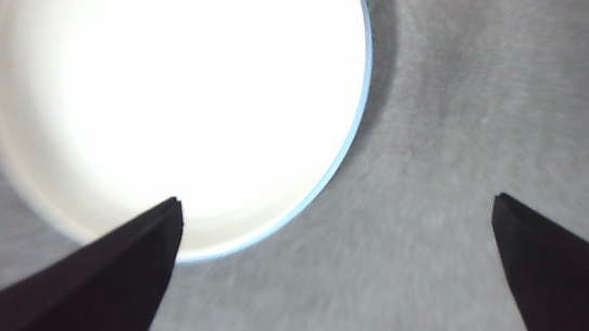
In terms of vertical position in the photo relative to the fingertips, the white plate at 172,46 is further up.
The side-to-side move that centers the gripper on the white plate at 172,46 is 93 mm left.
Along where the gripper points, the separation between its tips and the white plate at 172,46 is 162 mm.
